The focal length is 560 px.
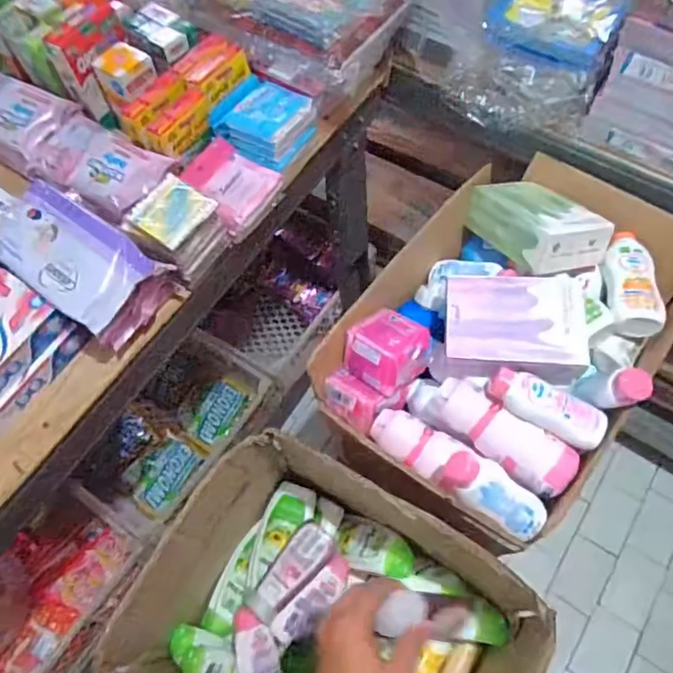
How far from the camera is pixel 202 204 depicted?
2.025 feet

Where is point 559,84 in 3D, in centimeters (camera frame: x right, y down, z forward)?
(28.4, -32.2, 71.4)

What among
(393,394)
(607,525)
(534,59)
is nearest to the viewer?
(393,394)

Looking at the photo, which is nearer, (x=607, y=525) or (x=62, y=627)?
(x=62, y=627)

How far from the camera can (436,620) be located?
529 mm

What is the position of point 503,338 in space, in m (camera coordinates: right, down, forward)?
(0.184, 0.002, 0.617)

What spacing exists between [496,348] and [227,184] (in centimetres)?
37.5

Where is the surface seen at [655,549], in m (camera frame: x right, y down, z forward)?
(0.702, 0.468, 1.230)

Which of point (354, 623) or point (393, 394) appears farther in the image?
point (393, 394)

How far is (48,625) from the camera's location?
3.449 feet

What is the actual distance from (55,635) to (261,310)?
2.586 feet

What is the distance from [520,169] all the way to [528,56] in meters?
0.145

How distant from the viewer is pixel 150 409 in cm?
127.6

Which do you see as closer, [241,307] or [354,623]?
[354,623]

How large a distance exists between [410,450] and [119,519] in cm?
76.7

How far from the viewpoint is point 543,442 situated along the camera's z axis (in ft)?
1.934

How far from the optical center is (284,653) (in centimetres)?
70.4

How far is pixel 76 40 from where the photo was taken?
69.8 cm

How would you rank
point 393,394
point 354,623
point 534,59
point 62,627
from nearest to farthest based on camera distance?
point 354,623 < point 393,394 < point 534,59 < point 62,627

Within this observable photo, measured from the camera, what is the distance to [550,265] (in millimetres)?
673

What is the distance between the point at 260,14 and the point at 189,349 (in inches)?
31.42

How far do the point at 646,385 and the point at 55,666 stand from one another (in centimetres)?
108.1

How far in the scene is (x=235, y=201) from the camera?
2.202ft
